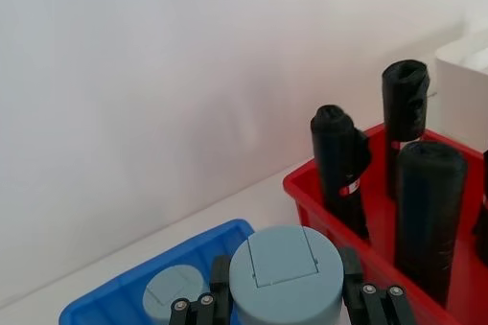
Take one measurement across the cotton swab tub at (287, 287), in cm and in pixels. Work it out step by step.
True size ≈ 4.9 cm
Edge pixels: (230, 289), (342, 279)
Size in pixels = √((342 - 230)² + (289 - 279)²) = 112 px
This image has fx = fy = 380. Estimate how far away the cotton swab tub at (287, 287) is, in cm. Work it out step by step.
Distance = focal length · true size / size in pixels = 380 · 4.9 / 112 = 16.6 cm
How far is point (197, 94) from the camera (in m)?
0.428
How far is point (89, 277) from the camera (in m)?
0.429
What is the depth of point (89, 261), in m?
0.445
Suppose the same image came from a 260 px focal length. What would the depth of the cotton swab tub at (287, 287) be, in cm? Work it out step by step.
Distance = focal length · true size / size in pixels = 260 · 4.9 / 112 = 11.4 cm
